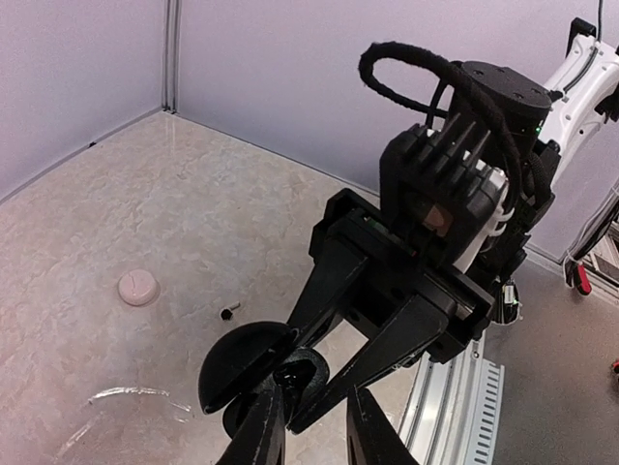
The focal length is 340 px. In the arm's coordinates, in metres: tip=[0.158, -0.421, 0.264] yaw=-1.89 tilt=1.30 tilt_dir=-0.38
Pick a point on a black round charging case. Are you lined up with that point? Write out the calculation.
Black round charging case: at (295, 373)
Spot straight below the gripper: (295, 433)
Offset right in the image ≈ -0.002 m
Offset up in the image ≈ 0.020 m
Image right, in the arm's axes = (cos(yaw), sin(yaw)) = (cos(-1.89), sin(-1.89)) = (-0.314, -0.949)
Image up, in the arm's axes = (-sin(yaw), cos(yaw)) = (0.949, -0.314)
Move = offset right × image right + offset up × image up = -0.002 × (-0.314, -0.949) + 0.020 × (0.949, -0.314) = (0.020, -0.004) m
Goal = tip + move = (0.158, -0.421) + (0.020, -0.004) = (0.178, -0.425) m
Distance to move = √(0.020² + (-0.004)²) = 0.02040 m
Lined up (within 0.02 m)? 0.02040 ≥ 0.02, so no
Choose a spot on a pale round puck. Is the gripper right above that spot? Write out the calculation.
Pale round puck: at (138, 287)
Spot straight below the gripper: (295, 433)
Offset right in the image ≈ -0.166 m
Offset up in the image ≈ 0.202 m
Image right, in the arm's axes = (cos(yaw), sin(yaw)) = (cos(-1.89), sin(-1.89)) = (-0.314, -0.949)
Image up, in the arm's axes = (-sin(yaw), cos(yaw)) = (0.949, -0.314)
Move = offset right × image right + offset up × image up = -0.166 × (-0.314, -0.949) + 0.202 × (0.949, -0.314) = (0.244, 0.094) m
Goal = tip + move = (0.158, -0.421) + (0.244, 0.094) = (0.402, -0.327) m
Distance to move = √(0.244² + 0.094²) = 0.261 m
Lined up (within 0.02 m)? 0.261 ≥ 0.02, so no
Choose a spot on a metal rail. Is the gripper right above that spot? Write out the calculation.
Metal rail: at (440, 407)
Spot straight below the gripper: (295, 433)
Offset right in the image ≈ 0.205 m
Offset up in the image ≈ 0.086 m
Image right, in the arm's axes = (cos(yaw), sin(yaw)) = (cos(-1.89), sin(-1.89)) = (-0.314, -0.949)
Image up, in the arm's axes = (-sin(yaw), cos(yaw)) = (0.949, -0.314)
Move = offset right × image right + offset up × image up = 0.205 × (-0.314, -0.949) + 0.086 × (0.949, -0.314) = (0.017, -0.222) m
Goal = tip + move = (0.158, -0.421) + (0.017, -0.222) = (0.175, -0.643) m
Distance to move = √(0.017² + (-0.222)²) = 0.223 m
Lined up (within 0.02 m)? 0.223 ≥ 0.02, so no
